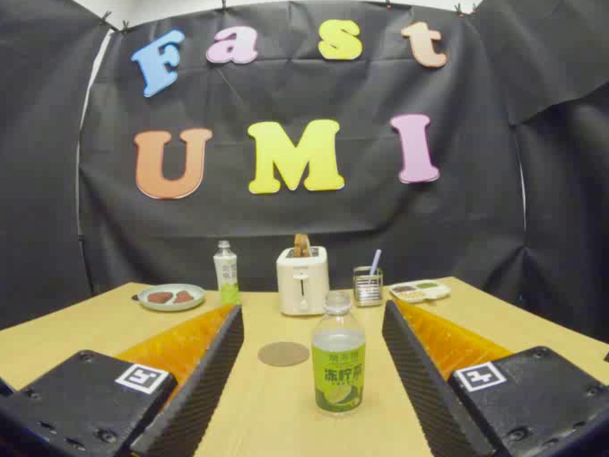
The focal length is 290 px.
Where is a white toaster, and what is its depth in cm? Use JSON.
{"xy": [302, 280], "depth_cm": 63.5}
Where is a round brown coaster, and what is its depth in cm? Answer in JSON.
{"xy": [283, 353], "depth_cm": 43.3}
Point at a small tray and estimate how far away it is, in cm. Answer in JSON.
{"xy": [420, 290], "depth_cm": 71.1}
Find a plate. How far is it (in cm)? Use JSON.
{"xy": [170, 297], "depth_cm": 67.2}
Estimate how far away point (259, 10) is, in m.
1.06
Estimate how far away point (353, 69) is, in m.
1.02
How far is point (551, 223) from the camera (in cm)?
78.1
